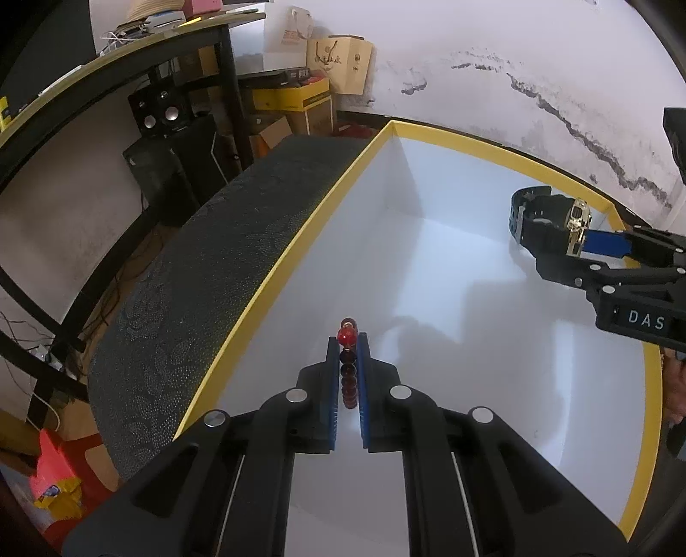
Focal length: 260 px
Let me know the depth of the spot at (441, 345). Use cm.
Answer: 19.4
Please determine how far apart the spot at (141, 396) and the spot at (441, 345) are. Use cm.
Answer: 26.6
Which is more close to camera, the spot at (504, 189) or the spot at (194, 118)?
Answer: spot at (504, 189)
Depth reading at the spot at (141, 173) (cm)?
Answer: 71.7
